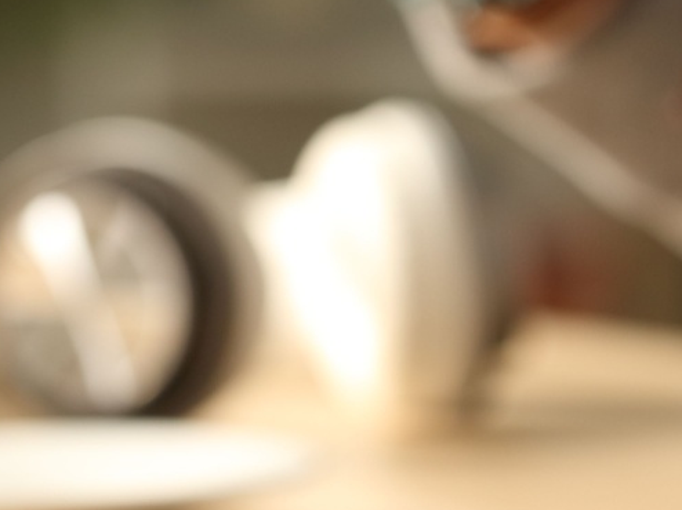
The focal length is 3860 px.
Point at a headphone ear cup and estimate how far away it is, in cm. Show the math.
Location: (391, 263)
Endpoints: (358, 112), (424, 419)
Size in pixels = sqrt((424 - 358)**2 + (419 - 112)**2) = 314 px
True size ~ 7.4 cm
Distance = focal length * true size / size in pixels = 3860 * 7.4 / 314 = 91.0 cm
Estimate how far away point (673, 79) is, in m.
0.906
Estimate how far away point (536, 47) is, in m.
0.902
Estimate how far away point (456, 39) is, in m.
0.908
